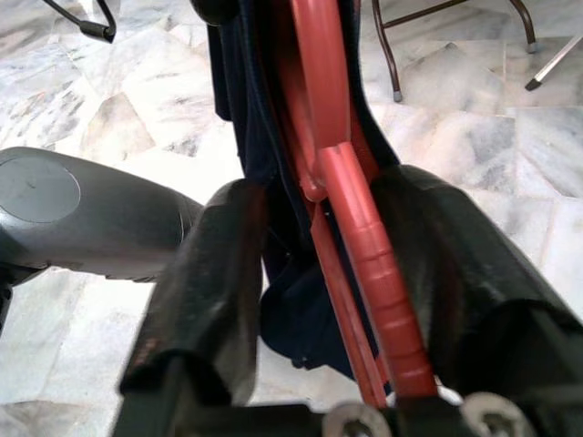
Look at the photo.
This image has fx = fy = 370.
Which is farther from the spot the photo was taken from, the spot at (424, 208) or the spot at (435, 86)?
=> the spot at (435, 86)
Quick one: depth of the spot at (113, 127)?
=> 47.5 inches
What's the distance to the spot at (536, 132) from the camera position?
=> 36.1 inches
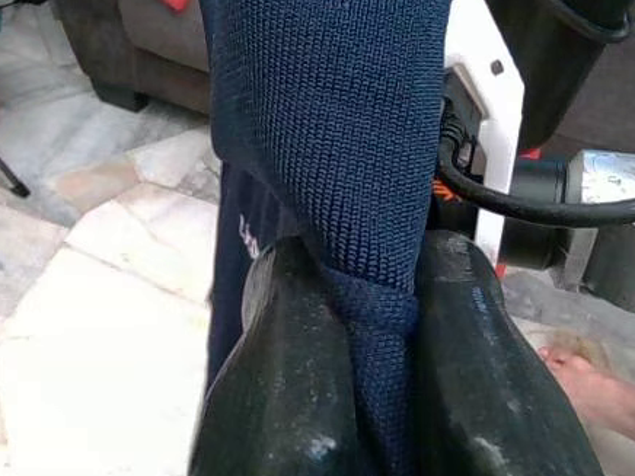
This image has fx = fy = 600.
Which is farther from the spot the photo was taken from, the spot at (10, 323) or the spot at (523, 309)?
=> the spot at (523, 309)
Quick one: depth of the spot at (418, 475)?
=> 2.6 inches
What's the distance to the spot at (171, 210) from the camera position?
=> 46.2 inches
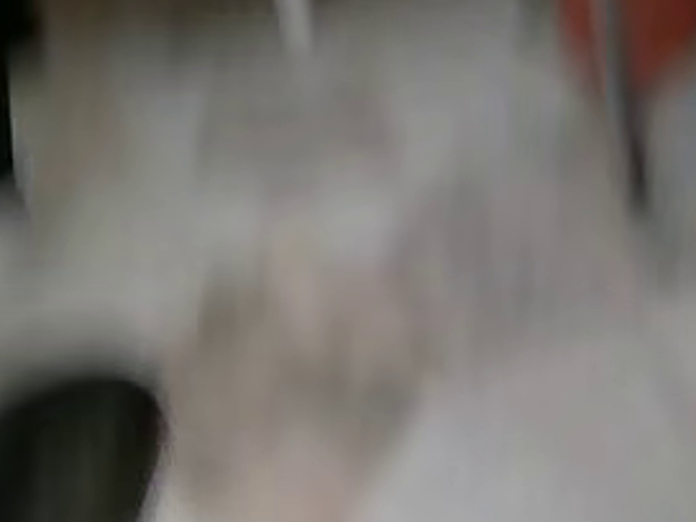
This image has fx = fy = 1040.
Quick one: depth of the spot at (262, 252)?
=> 43.4 inches
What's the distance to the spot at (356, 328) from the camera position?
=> 39.5 inches
